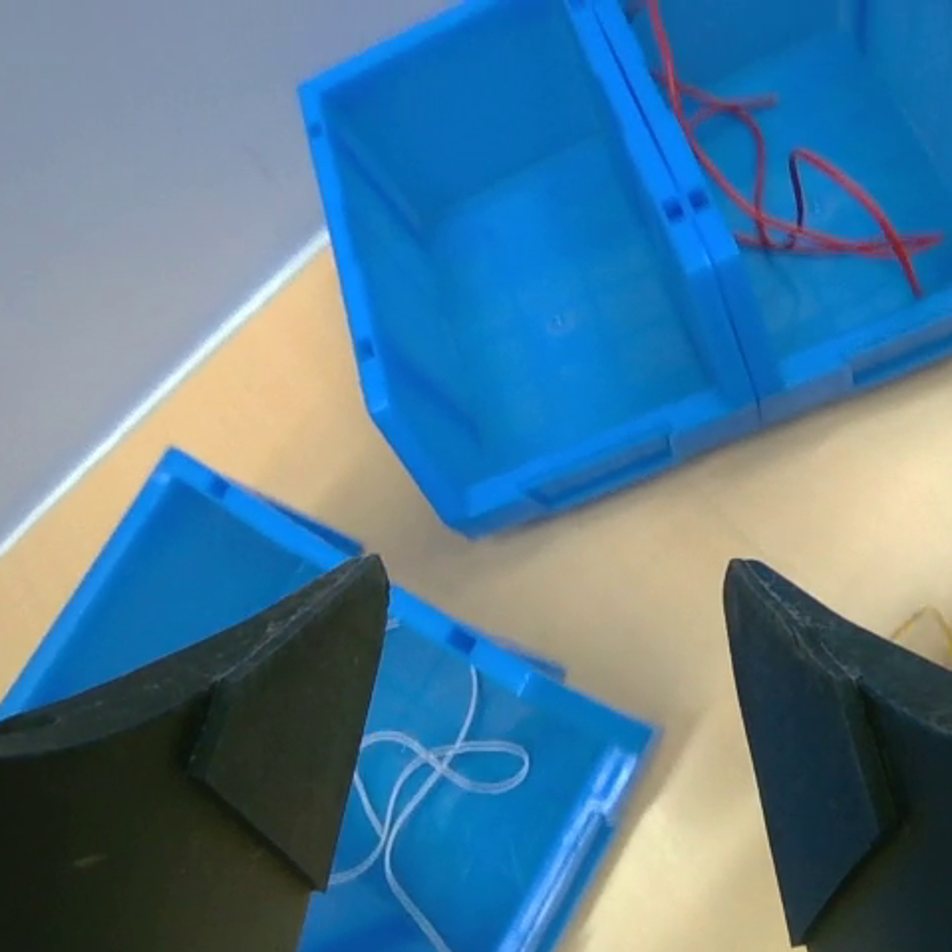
<question>With respect to the gripper, is the blue bin at (495, 869) located on the left or on the right? Tell me briefly.</question>
<answer>left</answer>
<question>Whether the small bin at (545, 342) is to the gripper's right.</question>
<answer>No</answer>
<question>gripper pushed 60 centimetres where it points... still short of the small bin at (545, 342)?</question>
<answer>No</answer>
